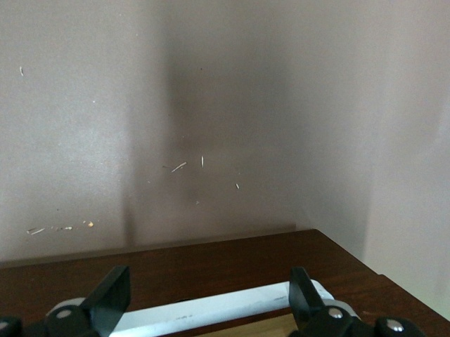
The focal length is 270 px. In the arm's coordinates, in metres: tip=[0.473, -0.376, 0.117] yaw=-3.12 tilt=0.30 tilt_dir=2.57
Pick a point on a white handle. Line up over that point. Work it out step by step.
White handle: at (211, 312)
Where the gripper would land: (186, 202)
Gap right in the image ≈ -0.001 m
Gap up in the image ≈ -0.016 m
Image right, in the arm's axes = (cos(yaw), sin(yaw)) = (cos(-3.12), sin(-3.12)) = (-1.000, -0.022)
Image up, in the arm's axes = (-sin(yaw), cos(yaw)) = (0.022, -1.000)
Move = gap right · image right + gap up · image up = -0.001 · (-1.000, -0.022) + (-0.016) · (0.022, -1.000) = (0.001, 0.016) m
Goal = tip + move = (0.473, -0.376) + (0.001, 0.016) = (0.474, -0.360) m
Length of the move = √(0.001² + 0.016²) = 0.016 m
Already lined up (within 0.02 m)? 0.016 < 0.02, so yes
